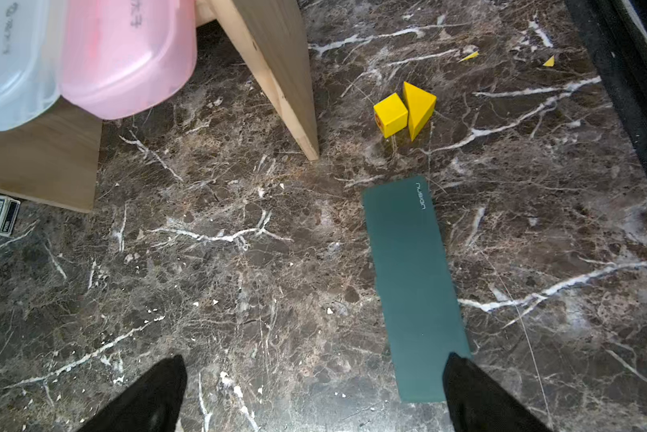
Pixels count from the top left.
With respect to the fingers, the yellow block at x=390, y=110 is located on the right.
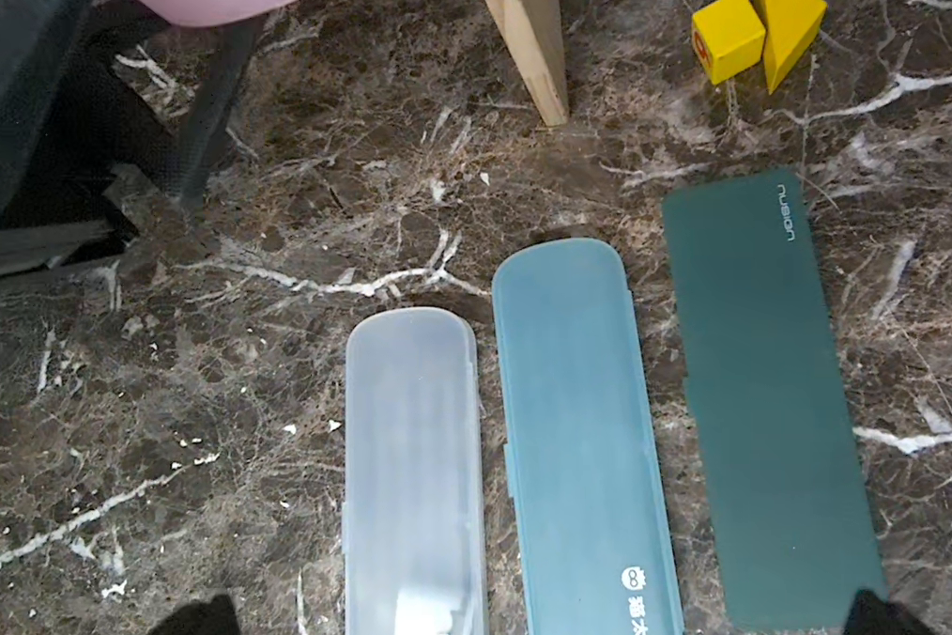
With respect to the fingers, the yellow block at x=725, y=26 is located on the right.
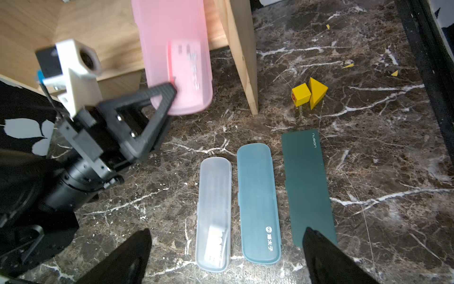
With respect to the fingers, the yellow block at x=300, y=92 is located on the right.
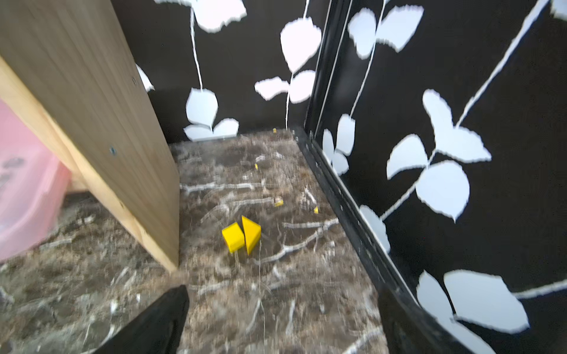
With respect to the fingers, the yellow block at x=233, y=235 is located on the left.
